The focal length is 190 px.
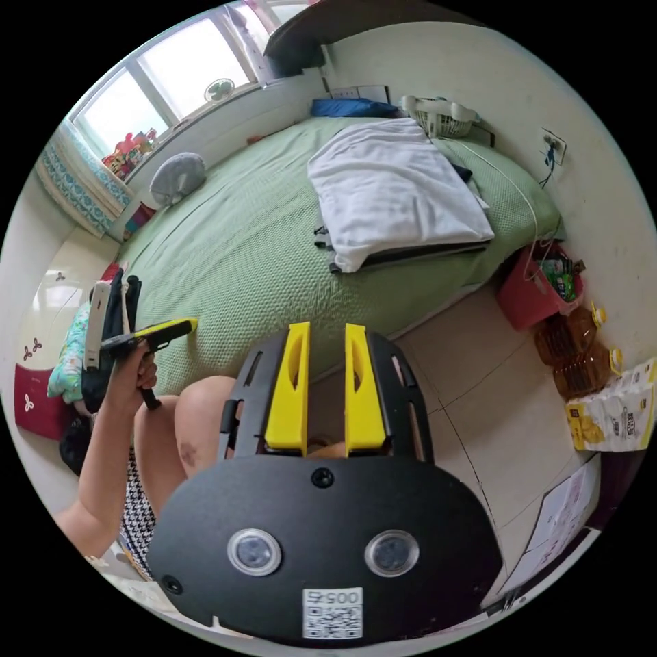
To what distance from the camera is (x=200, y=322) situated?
304 mm

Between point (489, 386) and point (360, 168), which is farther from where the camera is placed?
point (489, 386)

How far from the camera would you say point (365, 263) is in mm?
246

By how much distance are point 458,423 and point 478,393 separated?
12.6 cm

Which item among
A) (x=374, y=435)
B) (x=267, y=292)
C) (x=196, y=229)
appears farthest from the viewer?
(x=196, y=229)

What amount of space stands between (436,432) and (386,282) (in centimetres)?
54.9

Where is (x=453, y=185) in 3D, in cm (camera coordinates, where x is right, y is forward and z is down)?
(19.4, 21.2, -23.0)

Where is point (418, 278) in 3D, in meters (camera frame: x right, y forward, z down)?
(0.128, 0.255, -0.077)

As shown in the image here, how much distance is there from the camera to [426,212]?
0.712 feet

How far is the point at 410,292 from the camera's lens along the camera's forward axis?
262 millimetres

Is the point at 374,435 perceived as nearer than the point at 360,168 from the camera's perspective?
Yes

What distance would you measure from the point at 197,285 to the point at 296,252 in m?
0.247

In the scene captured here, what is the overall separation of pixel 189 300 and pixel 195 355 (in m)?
0.137

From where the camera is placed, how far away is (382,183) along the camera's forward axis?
0.230m

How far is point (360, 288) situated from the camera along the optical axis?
0.848 feet

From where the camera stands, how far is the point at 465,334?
602 mm

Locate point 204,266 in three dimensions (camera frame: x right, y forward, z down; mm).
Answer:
(-287, 363, -145)

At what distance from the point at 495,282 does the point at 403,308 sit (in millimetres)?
713

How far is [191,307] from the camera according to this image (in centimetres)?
33.0

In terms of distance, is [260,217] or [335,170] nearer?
[335,170]

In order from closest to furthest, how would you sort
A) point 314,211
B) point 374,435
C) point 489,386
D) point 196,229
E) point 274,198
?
1. point 374,435
2. point 314,211
3. point 274,198
4. point 196,229
5. point 489,386

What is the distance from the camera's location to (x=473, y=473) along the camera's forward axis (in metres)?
0.422

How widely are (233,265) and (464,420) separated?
78.3cm
